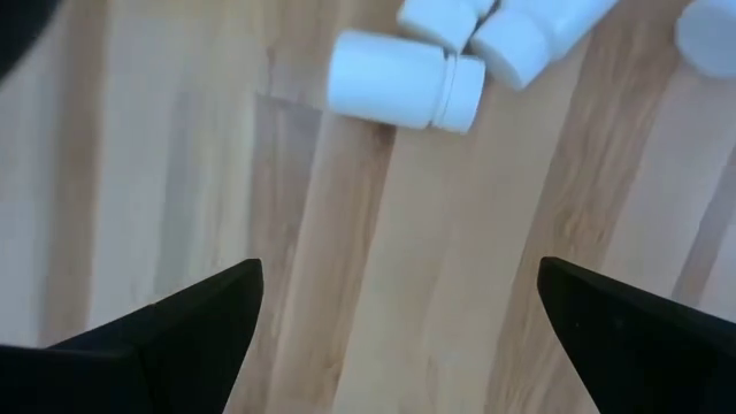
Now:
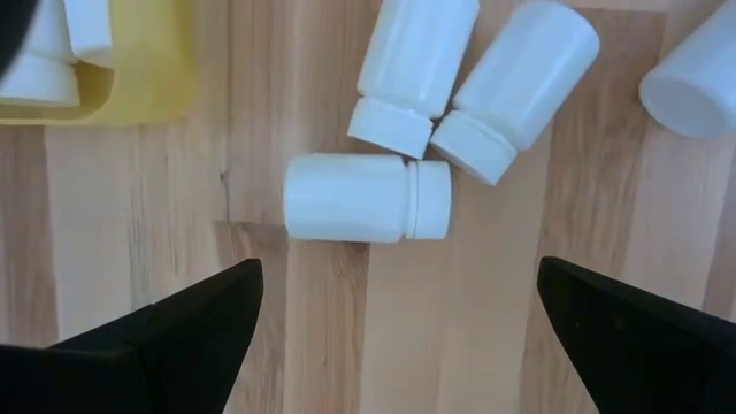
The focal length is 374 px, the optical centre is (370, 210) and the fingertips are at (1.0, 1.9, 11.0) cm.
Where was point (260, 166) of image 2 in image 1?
[306, 45]
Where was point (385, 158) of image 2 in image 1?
[428, 46]
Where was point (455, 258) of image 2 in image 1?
[474, 156]
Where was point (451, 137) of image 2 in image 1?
[493, 32]
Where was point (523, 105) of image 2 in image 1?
[567, 7]
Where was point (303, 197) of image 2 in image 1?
[348, 69]
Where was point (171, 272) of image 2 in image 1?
[208, 140]
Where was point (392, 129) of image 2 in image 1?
[443, 13]
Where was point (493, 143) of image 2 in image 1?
[533, 41]
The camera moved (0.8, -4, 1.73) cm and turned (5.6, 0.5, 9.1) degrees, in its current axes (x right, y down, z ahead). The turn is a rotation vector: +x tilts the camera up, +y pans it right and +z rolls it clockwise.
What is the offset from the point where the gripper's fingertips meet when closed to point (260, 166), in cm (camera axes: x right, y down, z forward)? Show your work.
Match in image 1: (306, 45)
Lens distortion: small
Without the rotation = (306, 45) rotated by (-5.6, -0.5, -9.1) degrees = (283, 98)
Parallax in y = 98 − 166 = -68 px
Pixels from centre = 98 − 210 = -112 px
Depth = (focal length × move down − pixels from centre × move ahead) ÷ parallax = (374 × (-4) − (-112) × 1.73) ÷ (-68) = (-1496 − (-193.76)) ÷ (-68) = -1302.24 ÷ (-68) = 19.2 cm
Right of the camera = (x − centre x) × depth ÷ focal length = (260 − 370) × 19.2 ÷ 374 = -5.6 cm
Down from the camera = (y − centre y) × depth ÷ focal length = (166 − 210) × 19.2 ÷ 374 = -2.3 cm
Offset = (right, down, depth) − fingertips = (-5.6, -2.3, 19.2) − (1.0, 1.9, 11.0) = (-6.6, -4.2, 8.2) cm
Is that point where the fingertips would close? no
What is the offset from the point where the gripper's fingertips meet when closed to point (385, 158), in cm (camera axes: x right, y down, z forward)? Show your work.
Match in image 1: (428, 46)
Lens distortion: small
Without the rotation = (428, 46) rotated by (-5.6, -0.5, -9.1) degrees = (400, 81)
Parallax in y = 81 − 158 = -77 px
Pixels from centre = 81 − 210 = -129 px
Depth = (focal length × move down − pixels from centre × move ahead) ÷ parallax = (374 × (-4) − (-129) × 1.73) ÷ (-77) = (-1496 − (-223.17)) ÷ (-77) = -1272.83 ÷ (-77) = 16.5 cm
Right of the camera = (x − centre x) × depth ÷ focal length = (385 − 370) × 16.5 ÷ 374 = 0.7 cm
Down from the camera = (y − centre y) × depth ÷ focal length = (158 − 210) × 16.5 ÷ 374 = -2.3 cm
Offset = (right, down, depth) − fingertips = (0.7, -2.3, 16.5) − (1.0, 1.9, 11.0) = (-0.3, -4.2, 5.5) cm
Is that point where the fingertips would close? no
